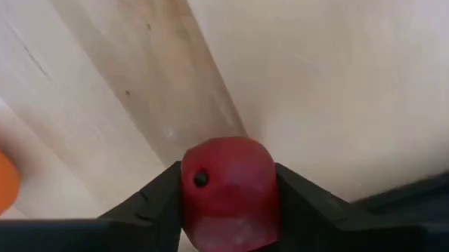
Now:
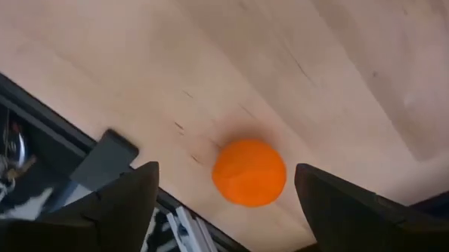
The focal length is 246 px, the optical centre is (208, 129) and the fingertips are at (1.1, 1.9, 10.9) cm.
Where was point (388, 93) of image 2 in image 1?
[145, 119]
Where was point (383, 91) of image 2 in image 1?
[139, 115]
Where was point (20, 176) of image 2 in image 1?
out of view
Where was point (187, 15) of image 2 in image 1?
out of view
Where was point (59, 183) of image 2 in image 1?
out of view
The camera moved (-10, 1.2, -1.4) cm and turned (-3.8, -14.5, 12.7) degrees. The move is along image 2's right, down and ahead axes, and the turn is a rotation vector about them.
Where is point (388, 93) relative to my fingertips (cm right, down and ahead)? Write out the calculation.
Match in image 1: (145, 119)
Lens distortion: small
Corrected for the turn = (145, 119) rotated by (3.8, 14.5, -12.7) degrees = (206, 110)
Shift in x = 206 - 388 = -182 px
Pixels from centre = 206 - 208 = -2 px
Depth = (focal length * move right - pixels from centre * move ahead) / shift = (246 * (-10) - (-2) * (-1.4)) / (-182) = (-2460 - 2.8) / (-182) = -2462.8 / (-182) = 13.5 cm
Right of the camera = (x - centre x) * depth / focal length = (388 - 208) * 13.5 / 246 = 9.9 cm
Down from the camera = (y - centre y) * depth / focal length = (93 - 129) * 13.5 / 246 = -2.0 cm
From the fingertips = (right, down, depth) - fingertips = (9.9, -2.0, 13.5) - (1.1, 1.9, 10.9) = (8.8, -3.9, 2.6) cm
Would the fingertips close on that exact spot? no
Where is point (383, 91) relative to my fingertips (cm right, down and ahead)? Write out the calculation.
Match in image 1: (139, 115)
Lens distortion: small
Corrected for the turn = (139, 115) rotated by (3.8, 14.5, -12.7) degrees = (199, 108)
Shift in x = 199 - 383 = -184 px
Pixels from centre = 199 - 208 = -9 px
Depth = (focal length * move right - pixels from centre * move ahead) / shift = (246 * (-10) - (-9) * (-1.4)) / (-184) = (-2460 - 12.6) / (-184) = -2472.6 / (-184) = 13.4 cm
Right of the camera ~ 9.7 cm
Down from the camera ~ -2.1 cm
From the fingertips = (right, down, depth) - fingertips = (9.7, -2.1, 13.4) - (1.1, 1.9, 10.9) = (8.6, -4.0, 2.5) cm
Would the fingertips close on that exact spot? no
